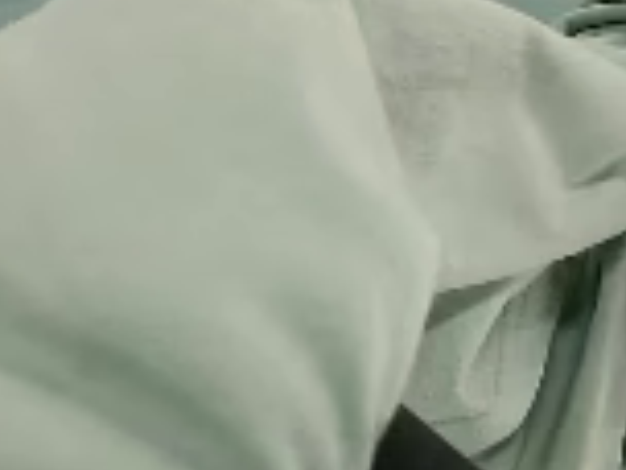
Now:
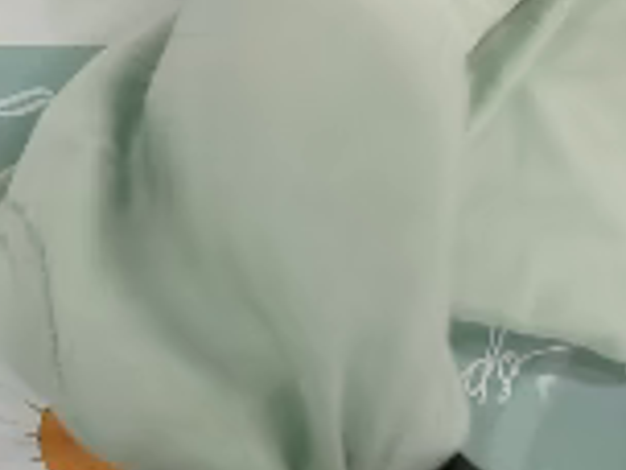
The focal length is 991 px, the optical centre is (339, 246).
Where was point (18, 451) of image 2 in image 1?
out of view
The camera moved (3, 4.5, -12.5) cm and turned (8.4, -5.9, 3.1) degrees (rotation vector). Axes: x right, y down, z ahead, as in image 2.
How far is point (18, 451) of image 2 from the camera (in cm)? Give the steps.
Match in image 1: out of view, so can't triangulate
Estimated depth ≈ 31.9 cm
